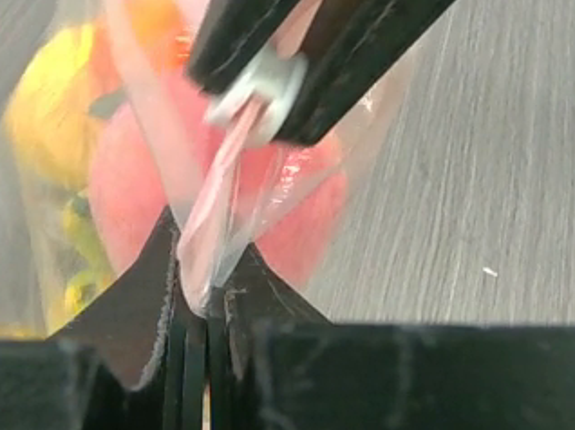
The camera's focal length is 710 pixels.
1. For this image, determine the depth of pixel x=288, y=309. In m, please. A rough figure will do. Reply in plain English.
Pixel x=288, y=309 is at a depth of 0.09m.
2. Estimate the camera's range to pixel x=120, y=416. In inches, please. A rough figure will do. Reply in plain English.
The estimated depth of pixel x=120, y=416 from the camera is 2in.
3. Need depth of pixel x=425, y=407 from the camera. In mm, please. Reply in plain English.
Seen from the camera, pixel x=425, y=407 lies at a depth of 34mm.
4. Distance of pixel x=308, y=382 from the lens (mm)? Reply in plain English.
Pixel x=308, y=382 has a depth from the camera of 36mm.
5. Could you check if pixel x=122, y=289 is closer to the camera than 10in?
Yes.
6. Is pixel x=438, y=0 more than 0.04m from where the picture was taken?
Yes.
